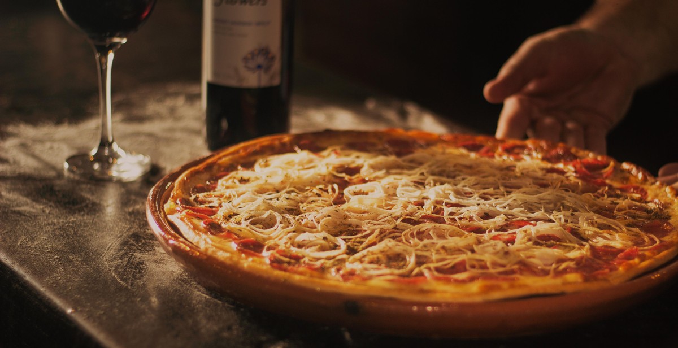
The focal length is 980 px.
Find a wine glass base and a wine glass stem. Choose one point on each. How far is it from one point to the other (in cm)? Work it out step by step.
Wine glass base: at (108, 166), depth ~ 78.2 cm
Wine glass stem: at (105, 97), depth ~ 78.8 cm
Gap across the image ~ 5.6 cm
Depth gap = 78.8 - 78.2 = 0.6 cm
Straight-line distance = sqrt(gap across the image**2 + depth gap**2) = sqrt(5.6**2 + 0.6**2) = 5.6 cm
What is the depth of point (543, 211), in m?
0.67
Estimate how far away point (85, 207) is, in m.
0.72
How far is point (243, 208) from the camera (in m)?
0.66
